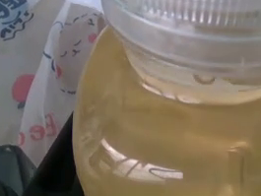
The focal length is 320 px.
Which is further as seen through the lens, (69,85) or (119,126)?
(69,85)

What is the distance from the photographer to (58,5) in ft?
0.885

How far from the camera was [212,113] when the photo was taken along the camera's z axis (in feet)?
0.231

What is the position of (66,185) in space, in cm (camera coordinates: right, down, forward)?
(-1.6, 2.2, 8.3)

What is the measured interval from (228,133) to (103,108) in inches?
1.17

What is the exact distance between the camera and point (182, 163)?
6.9cm

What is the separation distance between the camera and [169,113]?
0.238 feet

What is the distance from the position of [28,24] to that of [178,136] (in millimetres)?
235

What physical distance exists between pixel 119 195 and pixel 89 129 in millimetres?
17

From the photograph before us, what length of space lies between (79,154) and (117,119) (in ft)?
0.041

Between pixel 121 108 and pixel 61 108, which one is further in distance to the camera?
pixel 61 108

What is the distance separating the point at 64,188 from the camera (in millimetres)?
82

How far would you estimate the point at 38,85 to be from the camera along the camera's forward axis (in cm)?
24.8

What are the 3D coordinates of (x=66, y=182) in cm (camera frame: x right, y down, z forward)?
(-1.6, 2.2, 8.4)

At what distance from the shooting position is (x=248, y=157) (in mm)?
69

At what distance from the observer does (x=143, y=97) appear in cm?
7.5

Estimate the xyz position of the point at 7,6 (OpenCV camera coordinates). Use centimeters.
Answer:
(-9.7, -7.3, 26.9)

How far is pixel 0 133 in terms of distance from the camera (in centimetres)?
24.2

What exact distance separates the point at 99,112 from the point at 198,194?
30 mm

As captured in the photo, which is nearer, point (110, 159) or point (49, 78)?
point (110, 159)
